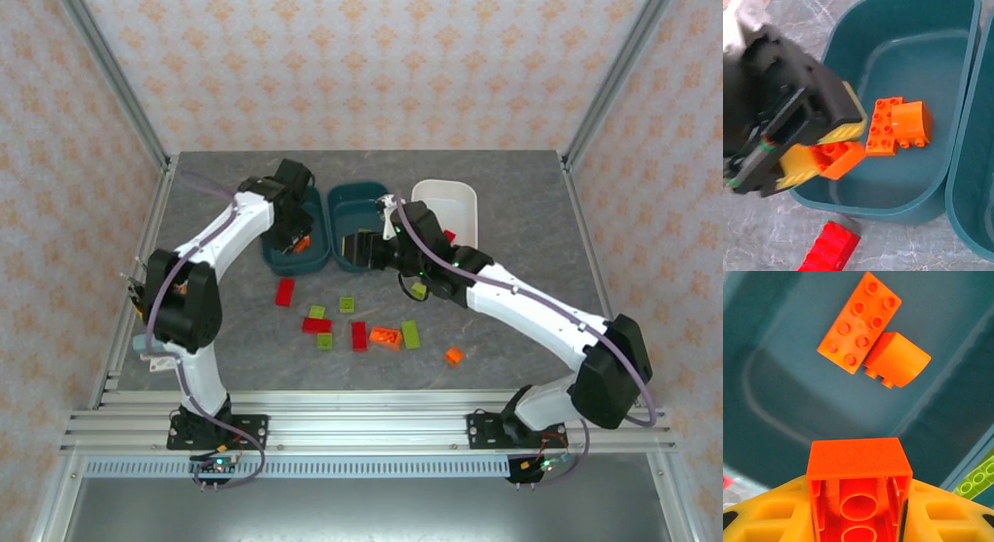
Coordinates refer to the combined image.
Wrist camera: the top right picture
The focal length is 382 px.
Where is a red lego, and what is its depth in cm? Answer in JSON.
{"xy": [828, 255], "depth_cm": 35.6}
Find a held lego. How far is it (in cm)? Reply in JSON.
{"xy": [840, 158], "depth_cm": 27.6}
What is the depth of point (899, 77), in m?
0.425
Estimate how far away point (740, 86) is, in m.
0.193
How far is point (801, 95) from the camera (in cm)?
18.8
